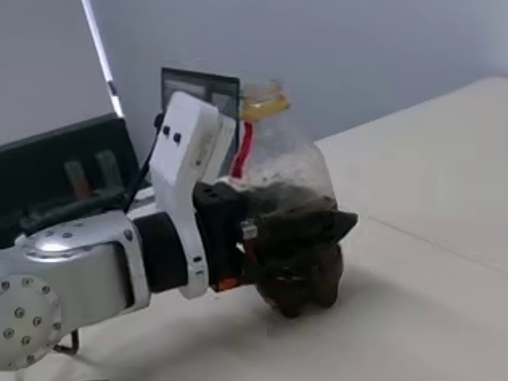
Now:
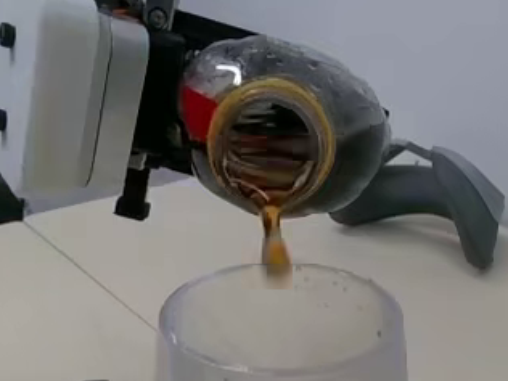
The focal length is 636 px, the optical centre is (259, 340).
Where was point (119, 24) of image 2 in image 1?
moved
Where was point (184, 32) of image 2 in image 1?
moved
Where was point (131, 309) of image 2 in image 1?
[371, 220]
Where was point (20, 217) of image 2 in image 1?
hidden
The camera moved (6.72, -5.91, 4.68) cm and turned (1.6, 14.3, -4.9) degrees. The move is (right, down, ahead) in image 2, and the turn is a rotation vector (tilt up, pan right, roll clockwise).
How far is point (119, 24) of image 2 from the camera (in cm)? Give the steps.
Match in image 1: it moved, so can't triangulate
Depth ≈ 15.1 cm
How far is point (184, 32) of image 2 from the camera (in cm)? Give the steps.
Match in image 1: it moved, so can't triangulate
Depth ≈ 18.5 cm
